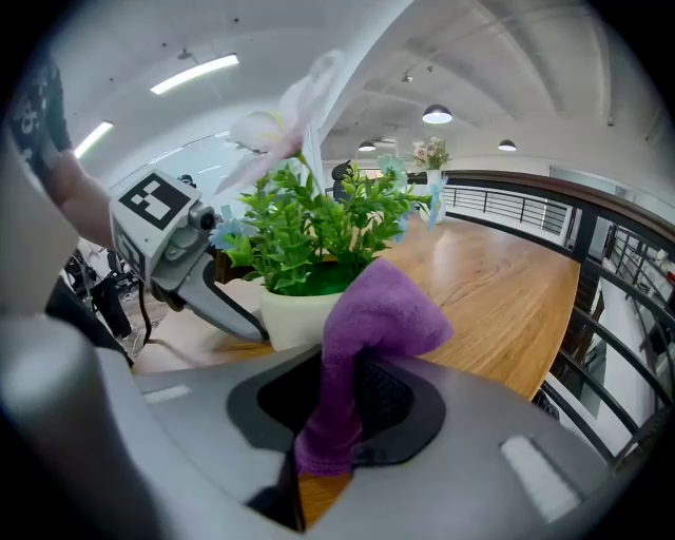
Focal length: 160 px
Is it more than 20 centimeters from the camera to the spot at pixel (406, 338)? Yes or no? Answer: No
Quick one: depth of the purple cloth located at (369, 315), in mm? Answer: Approximately 98 millimeters
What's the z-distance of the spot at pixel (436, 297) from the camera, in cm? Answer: Approximately 20.6 centimeters
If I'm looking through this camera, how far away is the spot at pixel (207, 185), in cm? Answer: Approximately 230.2 centimeters
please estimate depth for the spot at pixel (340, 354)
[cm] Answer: Approximately 9.4 centimeters
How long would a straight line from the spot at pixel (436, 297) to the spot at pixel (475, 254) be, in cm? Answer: Approximately 21.9 centimeters
